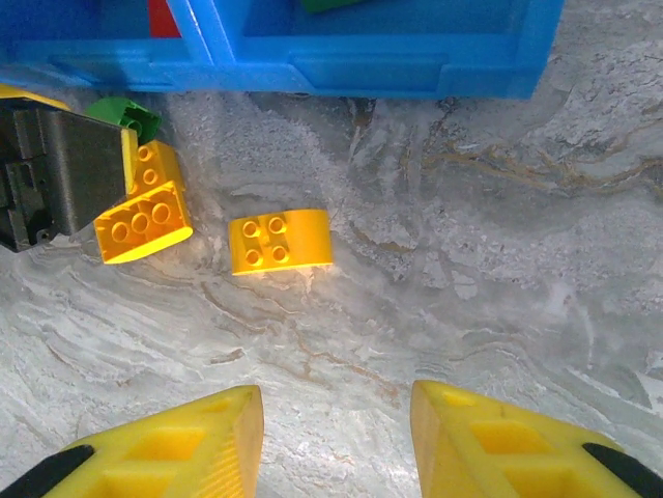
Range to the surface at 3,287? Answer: About 0.306 metres
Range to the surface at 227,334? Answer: About 0.254 metres
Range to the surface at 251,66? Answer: About 0.200 metres
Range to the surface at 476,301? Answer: About 0.216 metres
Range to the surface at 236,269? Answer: About 0.237 metres
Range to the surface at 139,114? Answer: About 0.261 metres
